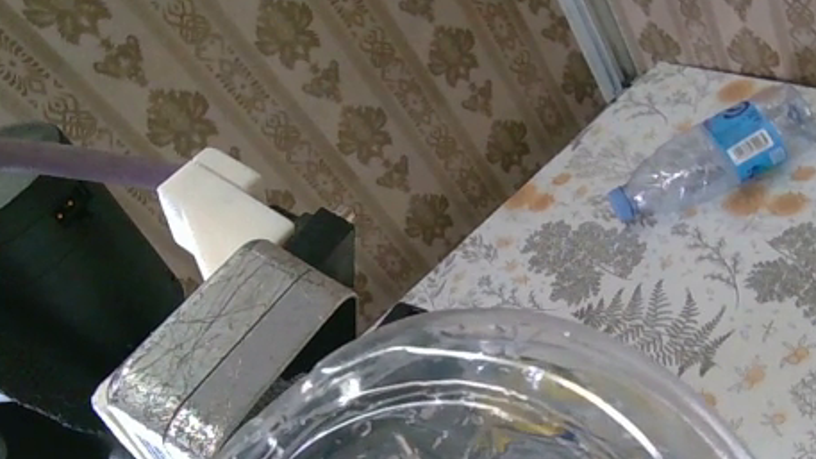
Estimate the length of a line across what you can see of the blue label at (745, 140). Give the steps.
Physical size ≈ 4.9 cm
Edge pixels: (725, 154), (771, 123)
Size in pixels = √((771 - 725)² + (154 - 123)²) = 55 px
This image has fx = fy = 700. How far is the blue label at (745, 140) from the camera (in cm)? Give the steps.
Depth = focal length × physical size / size in pixels = 700 × 4.9 / 55 = 62.4 cm
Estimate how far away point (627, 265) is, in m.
0.67
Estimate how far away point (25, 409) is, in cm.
21.8
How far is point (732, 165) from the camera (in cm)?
62.9
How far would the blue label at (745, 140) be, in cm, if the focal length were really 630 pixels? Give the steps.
Depth = focal length × physical size / size in pixels = 630 × 4.9 / 55 = 56.1 cm
